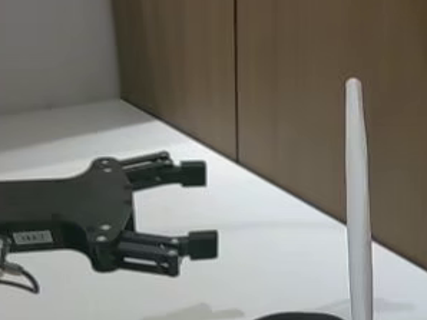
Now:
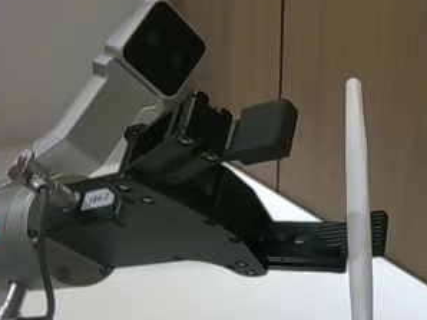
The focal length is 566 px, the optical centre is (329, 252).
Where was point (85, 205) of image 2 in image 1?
moved
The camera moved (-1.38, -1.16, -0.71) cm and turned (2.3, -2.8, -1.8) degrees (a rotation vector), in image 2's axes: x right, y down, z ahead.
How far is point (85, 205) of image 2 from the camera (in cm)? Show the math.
Match in image 1: it moved, so can't triangulate
Depth by eye ≈ 25.5 cm
